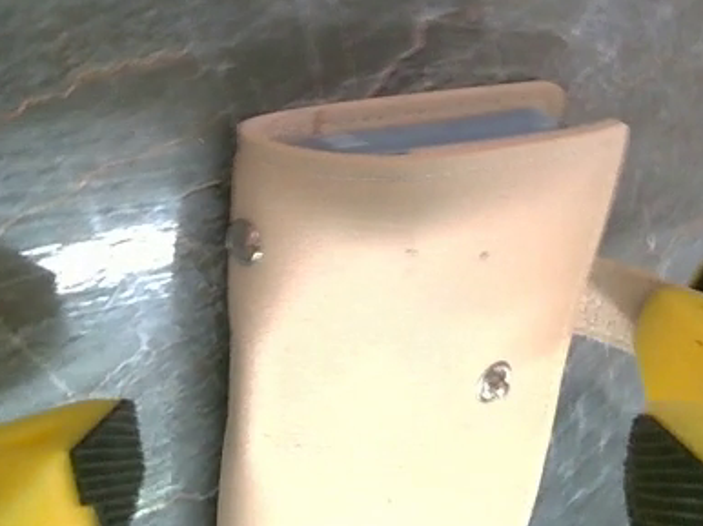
[request] lateral delta fingertips to the card holder at [401, 333]
[reply] 0.3cm right.
[request] Along the approach direction, how far must the gripper still advance to reach the card holder at [401, 333]?
[reply] ~2.6cm.
